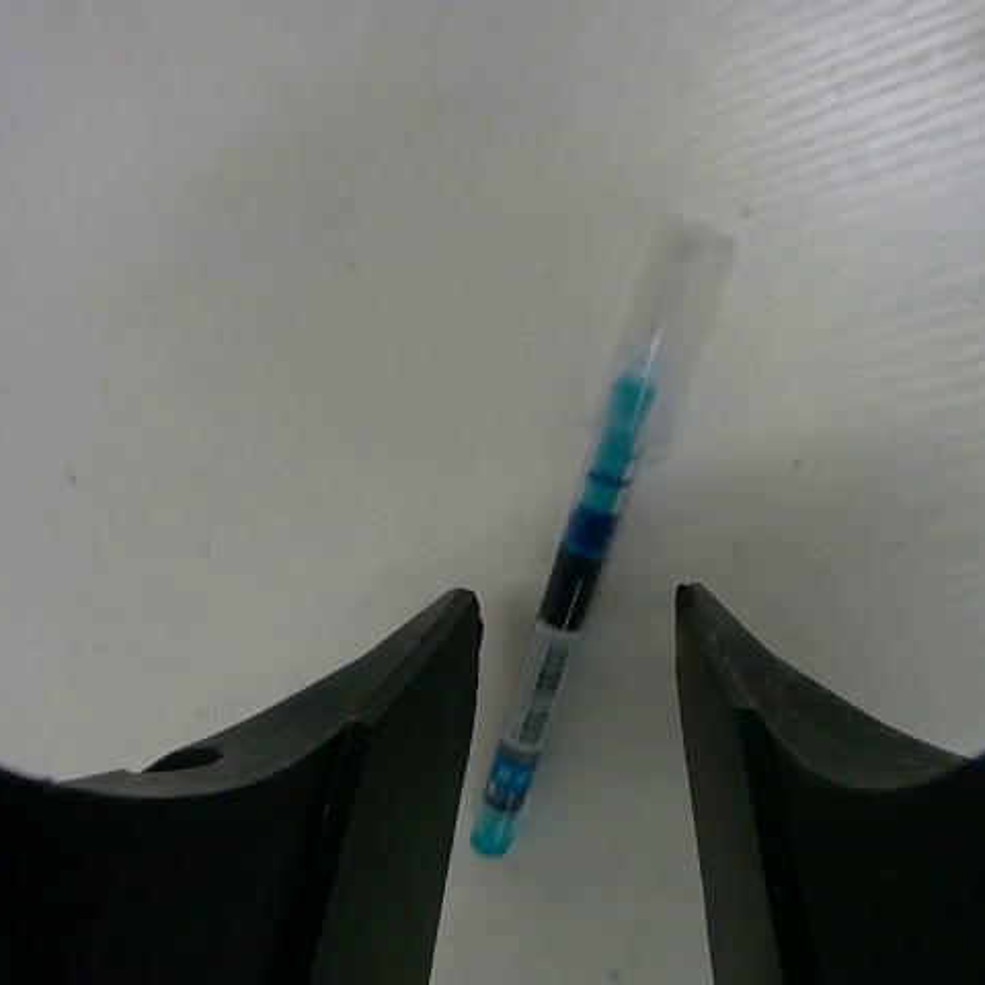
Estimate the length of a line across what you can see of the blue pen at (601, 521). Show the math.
True size ≈ 14.1 cm
Endpoints: (491, 854), (699, 229)
Size in pixels = √((699 - 491)² + (854 - 229)²) = 659 px
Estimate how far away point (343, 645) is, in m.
0.187
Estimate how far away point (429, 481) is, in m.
0.174
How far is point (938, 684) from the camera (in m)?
0.155
